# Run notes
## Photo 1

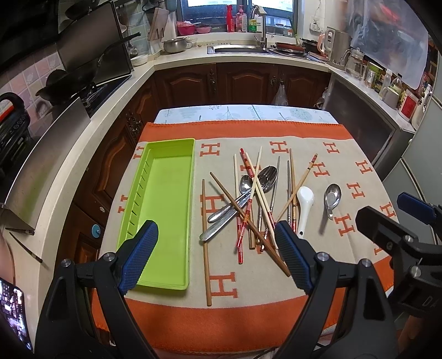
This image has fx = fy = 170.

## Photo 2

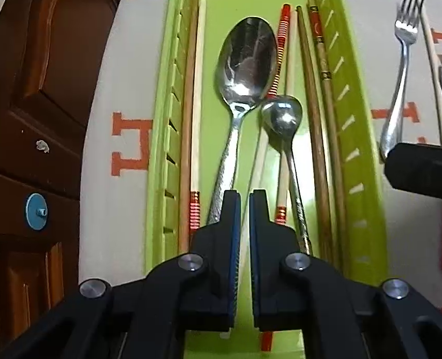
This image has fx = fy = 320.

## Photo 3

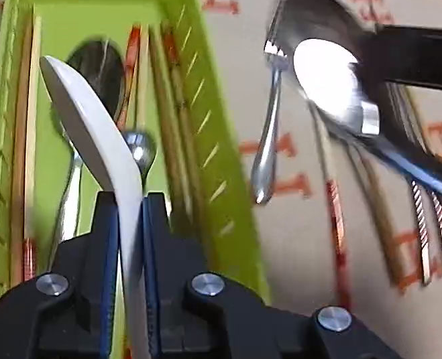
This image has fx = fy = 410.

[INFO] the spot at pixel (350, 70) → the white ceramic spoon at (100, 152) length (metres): 0.09
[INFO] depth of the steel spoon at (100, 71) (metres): 0.22
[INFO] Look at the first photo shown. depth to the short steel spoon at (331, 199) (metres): 0.30
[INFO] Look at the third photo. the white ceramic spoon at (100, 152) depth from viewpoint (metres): 0.12
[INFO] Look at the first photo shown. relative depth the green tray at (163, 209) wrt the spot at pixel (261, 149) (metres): -0.09
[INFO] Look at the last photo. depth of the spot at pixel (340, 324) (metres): 0.08
